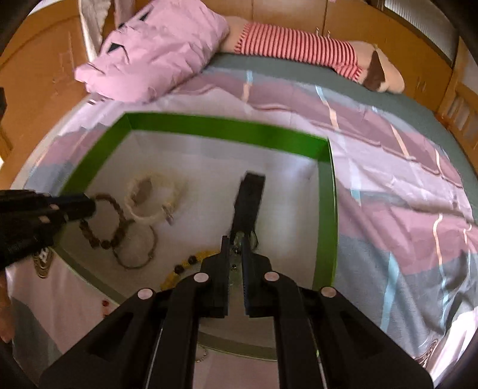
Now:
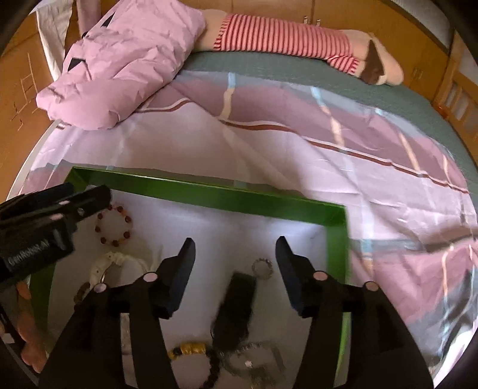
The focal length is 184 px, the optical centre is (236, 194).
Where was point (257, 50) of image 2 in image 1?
[273, 55]
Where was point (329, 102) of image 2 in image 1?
[329, 97]
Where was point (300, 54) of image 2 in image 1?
[310, 61]
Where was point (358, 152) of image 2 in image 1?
[350, 134]
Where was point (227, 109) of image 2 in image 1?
[246, 95]
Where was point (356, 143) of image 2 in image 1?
[349, 128]
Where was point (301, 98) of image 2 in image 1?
[306, 93]
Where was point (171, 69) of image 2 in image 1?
[200, 63]
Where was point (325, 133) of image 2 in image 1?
[323, 118]
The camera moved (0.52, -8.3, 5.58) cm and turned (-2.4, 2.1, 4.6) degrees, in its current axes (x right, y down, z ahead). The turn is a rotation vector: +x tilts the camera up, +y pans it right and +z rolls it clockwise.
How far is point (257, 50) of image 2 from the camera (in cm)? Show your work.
Same point in image 1: (273, 55)
Lens distortion: too large to triangulate
Depth ≈ 52.5 cm
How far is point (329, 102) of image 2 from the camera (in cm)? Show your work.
Same point in image 1: (329, 97)
Lens distortion: too large to triangulate
Depth ≈ 32.8 cm
